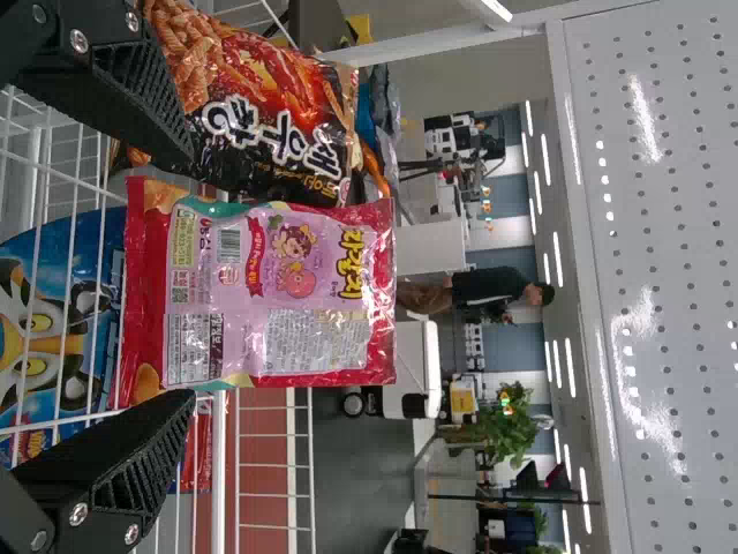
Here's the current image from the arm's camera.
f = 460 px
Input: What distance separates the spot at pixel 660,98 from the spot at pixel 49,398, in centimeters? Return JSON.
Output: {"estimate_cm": 58.3}
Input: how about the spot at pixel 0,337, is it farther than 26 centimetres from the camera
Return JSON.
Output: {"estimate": true}
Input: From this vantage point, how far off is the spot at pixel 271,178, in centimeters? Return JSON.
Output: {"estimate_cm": 40.5}
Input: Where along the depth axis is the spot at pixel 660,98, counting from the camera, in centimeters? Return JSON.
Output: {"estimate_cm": 38.0}
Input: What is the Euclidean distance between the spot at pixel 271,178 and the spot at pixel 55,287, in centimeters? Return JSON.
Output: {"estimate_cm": 21.9}
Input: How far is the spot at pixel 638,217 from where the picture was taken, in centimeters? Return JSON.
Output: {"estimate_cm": 37.2}
